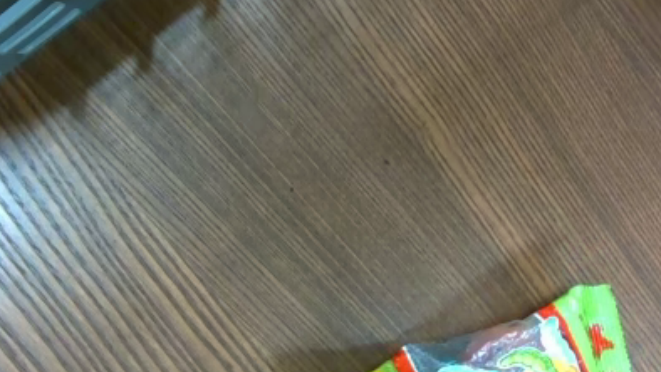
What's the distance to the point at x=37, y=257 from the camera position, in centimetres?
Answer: 24.3
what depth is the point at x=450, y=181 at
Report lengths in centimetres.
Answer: 26.3
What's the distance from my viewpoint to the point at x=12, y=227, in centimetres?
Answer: 24.0
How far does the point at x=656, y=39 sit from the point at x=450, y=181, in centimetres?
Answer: 11.7
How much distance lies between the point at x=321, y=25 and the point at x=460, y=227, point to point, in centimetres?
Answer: 11.5
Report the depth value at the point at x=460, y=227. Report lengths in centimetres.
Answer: 26.7
